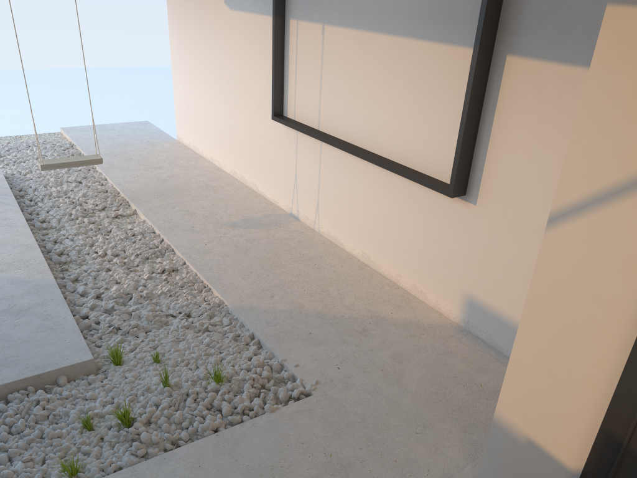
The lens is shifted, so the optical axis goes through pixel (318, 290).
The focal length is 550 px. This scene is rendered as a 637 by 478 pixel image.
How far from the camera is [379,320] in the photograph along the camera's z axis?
3.23 meters

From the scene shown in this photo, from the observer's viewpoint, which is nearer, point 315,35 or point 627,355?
point 627,355

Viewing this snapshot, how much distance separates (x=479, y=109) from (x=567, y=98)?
0.47 meters

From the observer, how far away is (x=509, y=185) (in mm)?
2709

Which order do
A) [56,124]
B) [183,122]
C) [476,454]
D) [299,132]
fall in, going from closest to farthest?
[476,454]
[299,132]
[183,122]
[56,124]

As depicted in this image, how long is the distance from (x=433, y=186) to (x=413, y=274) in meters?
0.66

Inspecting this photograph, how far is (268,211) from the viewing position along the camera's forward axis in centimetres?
463

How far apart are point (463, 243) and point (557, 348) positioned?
141 cm

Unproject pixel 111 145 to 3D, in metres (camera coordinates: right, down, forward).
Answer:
(-2.31, -1.62, 6.13)

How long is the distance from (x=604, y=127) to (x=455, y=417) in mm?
1496

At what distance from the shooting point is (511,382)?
6.26ft

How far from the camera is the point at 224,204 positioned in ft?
15.5

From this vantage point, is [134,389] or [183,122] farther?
[183,122]

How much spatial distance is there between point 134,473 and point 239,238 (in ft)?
7.49

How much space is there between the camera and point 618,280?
150 cm

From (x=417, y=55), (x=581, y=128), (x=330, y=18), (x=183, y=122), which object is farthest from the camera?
(x=183, y=122)

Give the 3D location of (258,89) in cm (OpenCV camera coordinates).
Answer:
(-50, -168, 457)

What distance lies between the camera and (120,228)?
4.28 metres

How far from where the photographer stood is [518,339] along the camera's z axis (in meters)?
1.84

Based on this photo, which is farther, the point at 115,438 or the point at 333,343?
the point at 333,343

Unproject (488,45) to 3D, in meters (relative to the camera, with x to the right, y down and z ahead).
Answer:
(0.80, -1.15, 2.57)

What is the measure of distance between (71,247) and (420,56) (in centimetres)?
268

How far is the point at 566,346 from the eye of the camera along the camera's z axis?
5.54 feet
